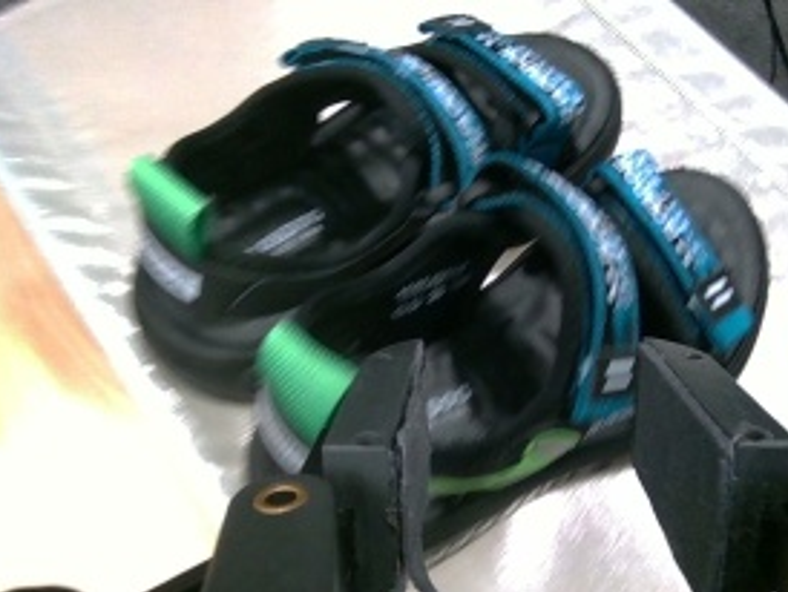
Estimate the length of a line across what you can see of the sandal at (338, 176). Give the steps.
Physical size ≈ 17.7 cm
Endpoints: (136, 312), (549, 35)
Size in the image = √((549 − 136)² + (312 − 35)²) = 497 px
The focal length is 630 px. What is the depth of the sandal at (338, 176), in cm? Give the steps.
Depth = focal length × physical size / size in the image = 630 × 17.7 / 497 = 22.4 cm
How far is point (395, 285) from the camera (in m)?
0.173
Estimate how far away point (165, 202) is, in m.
0.140
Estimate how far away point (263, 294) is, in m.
0.166
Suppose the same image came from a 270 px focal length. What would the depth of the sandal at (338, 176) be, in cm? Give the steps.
Depth = focal length × physical size / size in the image = 270 × 17.7 / 497 = 9.6 cm
